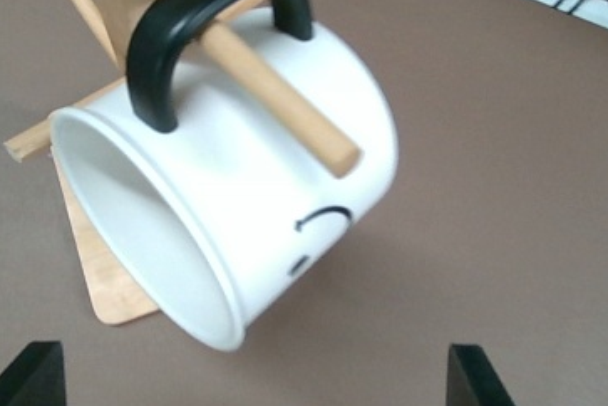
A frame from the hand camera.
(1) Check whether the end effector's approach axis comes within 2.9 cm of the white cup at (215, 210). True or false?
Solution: False
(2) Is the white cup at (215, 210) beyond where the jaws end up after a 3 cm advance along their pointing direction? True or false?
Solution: False
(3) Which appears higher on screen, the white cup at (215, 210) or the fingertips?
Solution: The white cup at (215, 210)
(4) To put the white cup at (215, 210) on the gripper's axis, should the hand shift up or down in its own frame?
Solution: Up
